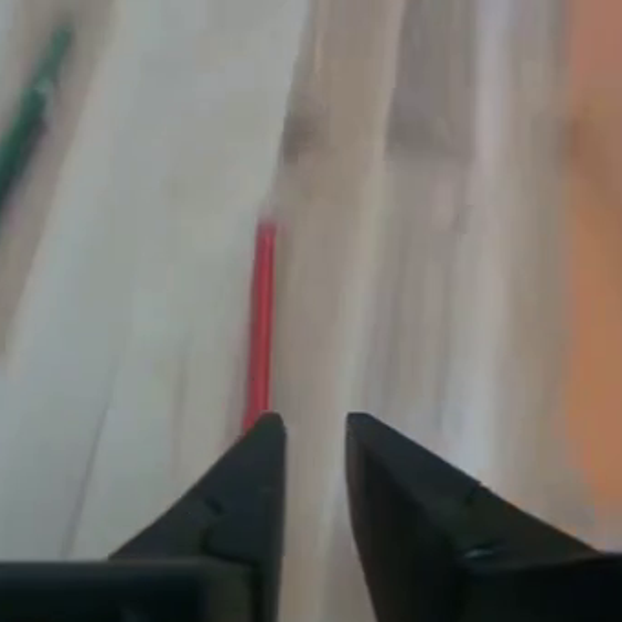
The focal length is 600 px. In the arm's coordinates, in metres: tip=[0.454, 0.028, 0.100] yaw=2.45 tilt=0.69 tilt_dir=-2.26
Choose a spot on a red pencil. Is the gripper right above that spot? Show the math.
Red pencil: at (258, 321)
Going straight down, the gripper lands at: (289, 483)
Error right in the picture ≈ -0.011 m
Error up in the picture ≈ 0.060 m
Picture right, in the arm's axes = (cos(yaw), sin(yaw)) = (cos(2.45), sin(2.45)) = (-0.770, 0.638)
Picture up, in the arm's axes = (-sin(yaw), cos(yaw)) = (-0.638, -0.770)
Move = error right × picture right + error up × picture up = -0.011 × (-0.770, 0.638) + 0.060 × (-0.638, -0.770) = (-0.030, -0.053) m
New position = tip + move = (0.454, 0.028) + (-0.030, -0.053) = (0.424, -0.025) m
Distance to move = √((-0.030)² + (-0.053)²) = 0.061 m
Lined up (within 0.02 m)? 0.061 ≥ 0.02, so no
